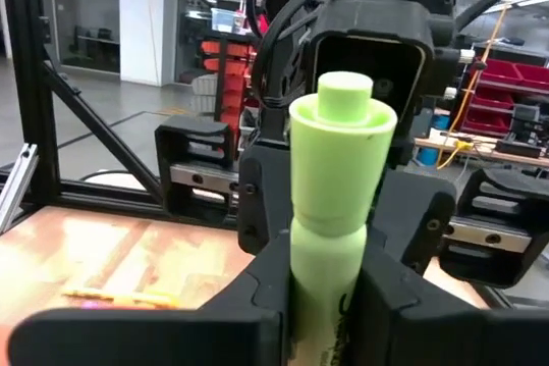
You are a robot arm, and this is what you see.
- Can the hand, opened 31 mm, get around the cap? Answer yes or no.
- yes
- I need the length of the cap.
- 31 mm or so.
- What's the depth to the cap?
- Somewhere near 58 mm.
